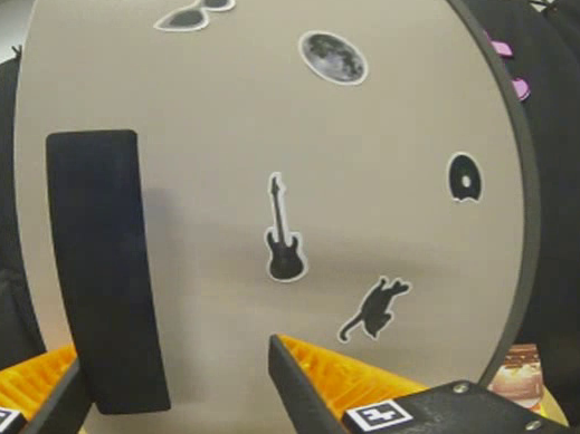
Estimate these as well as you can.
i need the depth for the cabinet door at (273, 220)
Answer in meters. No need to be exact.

Depth: 0.16m.

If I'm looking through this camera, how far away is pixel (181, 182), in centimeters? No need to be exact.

Roughly 14cm.

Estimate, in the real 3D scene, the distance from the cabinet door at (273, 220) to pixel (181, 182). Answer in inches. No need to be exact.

~2in

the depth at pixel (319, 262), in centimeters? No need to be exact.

Around 16cm.

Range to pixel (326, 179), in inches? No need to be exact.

About 6in from the camera.

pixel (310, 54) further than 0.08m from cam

Yes

